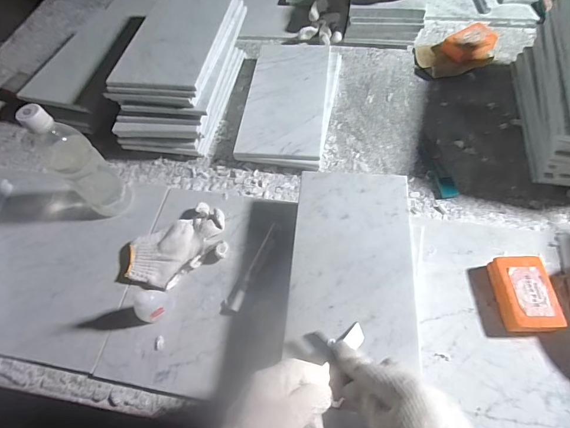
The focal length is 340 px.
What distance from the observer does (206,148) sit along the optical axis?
0.645 meters

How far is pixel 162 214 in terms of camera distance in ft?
1.868

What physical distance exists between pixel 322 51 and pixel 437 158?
33.1cm

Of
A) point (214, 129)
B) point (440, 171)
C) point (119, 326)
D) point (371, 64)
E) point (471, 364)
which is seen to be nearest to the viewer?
point (471, 364)

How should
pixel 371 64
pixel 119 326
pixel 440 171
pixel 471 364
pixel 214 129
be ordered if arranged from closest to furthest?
pixel 471 364
pixel 119 326
pixel 440 171
pixel 214 129
pixel 371 64

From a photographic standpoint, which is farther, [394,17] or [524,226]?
[394,17]

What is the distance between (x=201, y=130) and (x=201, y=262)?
23.1 centimetres

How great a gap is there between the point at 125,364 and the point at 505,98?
808 millimetres

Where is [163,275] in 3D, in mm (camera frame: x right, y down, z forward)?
(-180, 92, 501)

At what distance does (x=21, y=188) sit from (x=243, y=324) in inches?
20.48

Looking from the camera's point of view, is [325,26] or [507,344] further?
[325,26]

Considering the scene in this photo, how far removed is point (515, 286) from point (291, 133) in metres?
0.405

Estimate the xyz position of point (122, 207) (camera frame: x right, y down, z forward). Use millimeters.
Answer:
(-276, -12, 573)

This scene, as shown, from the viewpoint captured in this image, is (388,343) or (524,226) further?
(524,226)

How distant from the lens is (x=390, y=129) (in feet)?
2.108

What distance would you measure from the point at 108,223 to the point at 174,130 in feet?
0.632

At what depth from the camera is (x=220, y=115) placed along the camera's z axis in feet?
2.263

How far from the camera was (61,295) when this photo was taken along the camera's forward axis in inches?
19.99

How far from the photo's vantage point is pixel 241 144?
59.9 cm

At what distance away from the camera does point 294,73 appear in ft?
2.254

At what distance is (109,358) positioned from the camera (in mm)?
461

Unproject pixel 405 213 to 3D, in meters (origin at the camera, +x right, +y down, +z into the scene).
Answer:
(0.163, 0.000, 0.459)

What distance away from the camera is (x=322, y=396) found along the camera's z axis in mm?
325
